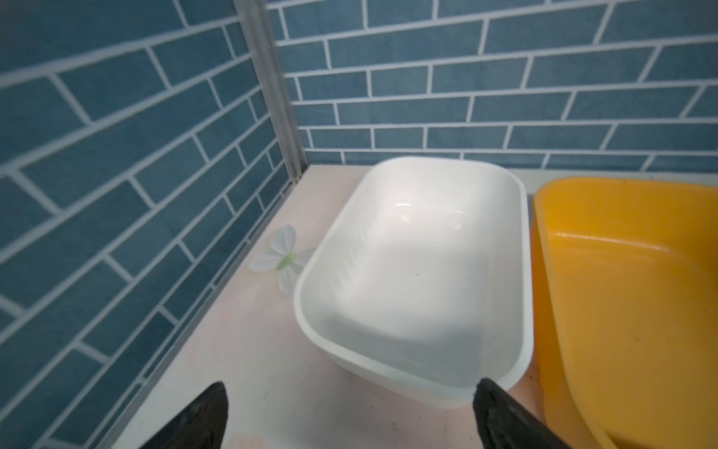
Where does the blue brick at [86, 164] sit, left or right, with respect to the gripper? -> Left.
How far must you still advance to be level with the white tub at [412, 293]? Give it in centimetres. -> 14.2 centimetres.
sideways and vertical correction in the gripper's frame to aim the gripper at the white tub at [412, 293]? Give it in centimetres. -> 6.5 centimetres to the right, then 7.1 centimetres down.
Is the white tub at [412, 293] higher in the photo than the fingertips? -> Yes.
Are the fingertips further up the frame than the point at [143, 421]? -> Yes.
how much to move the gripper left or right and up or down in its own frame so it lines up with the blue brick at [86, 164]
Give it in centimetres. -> 22.2 centimetres to the left, then 4.7 centimetres up.
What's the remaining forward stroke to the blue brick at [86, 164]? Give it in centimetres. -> 16.0 centimetres.
